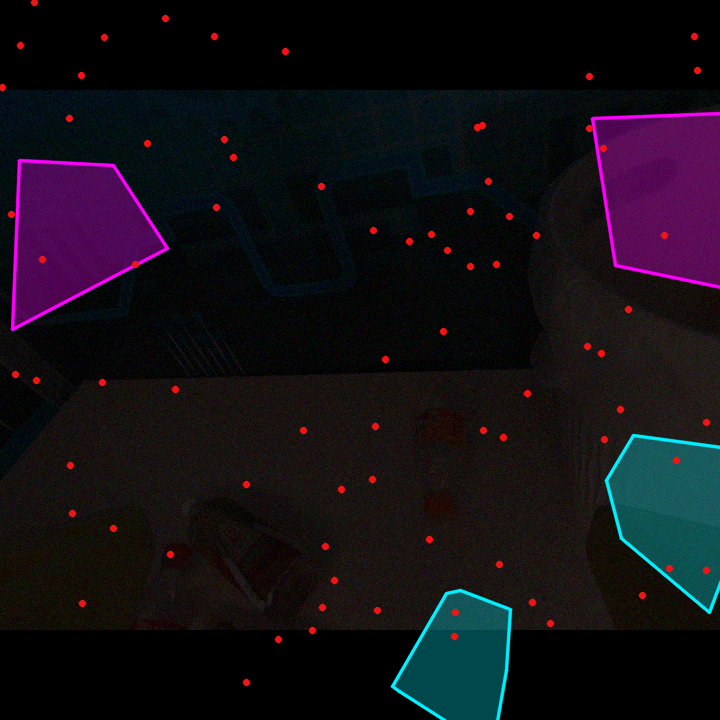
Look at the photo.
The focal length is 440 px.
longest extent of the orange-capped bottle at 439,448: 15.4 cm
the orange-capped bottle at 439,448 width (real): 5.8 cm
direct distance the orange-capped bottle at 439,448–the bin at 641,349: 28.4 cm
